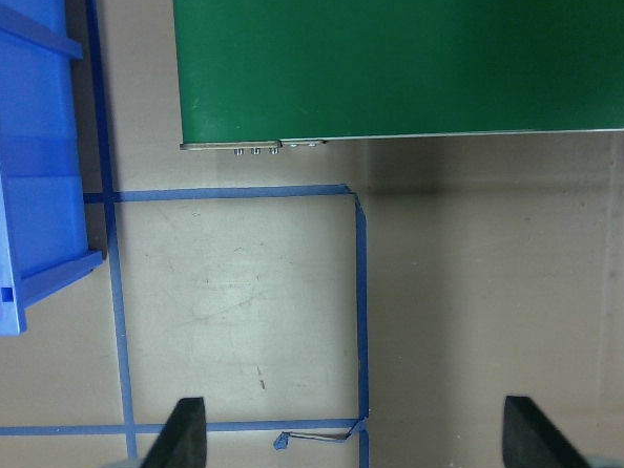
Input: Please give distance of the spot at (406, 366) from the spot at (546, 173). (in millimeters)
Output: 231 mm.
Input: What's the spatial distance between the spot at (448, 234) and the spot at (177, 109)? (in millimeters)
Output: 280 mm.
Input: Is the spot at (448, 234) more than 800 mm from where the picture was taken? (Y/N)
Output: N.
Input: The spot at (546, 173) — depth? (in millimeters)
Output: 455 mm.
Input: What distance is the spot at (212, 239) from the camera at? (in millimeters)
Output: 471 mm.
